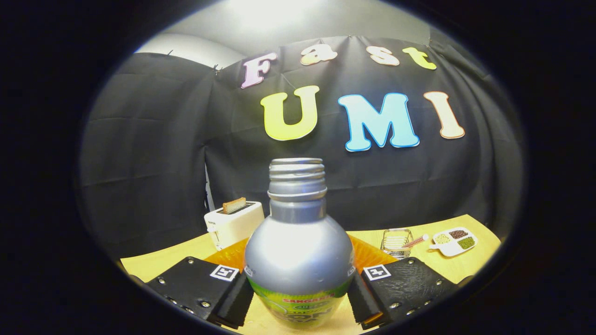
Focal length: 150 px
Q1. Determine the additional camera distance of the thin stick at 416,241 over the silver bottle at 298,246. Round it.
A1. About 13 cm

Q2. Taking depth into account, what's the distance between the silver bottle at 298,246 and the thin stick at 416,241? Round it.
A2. About 27 cm

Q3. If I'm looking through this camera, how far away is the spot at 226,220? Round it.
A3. About 37 cm

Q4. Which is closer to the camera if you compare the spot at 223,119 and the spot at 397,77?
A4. The spot at 397,77

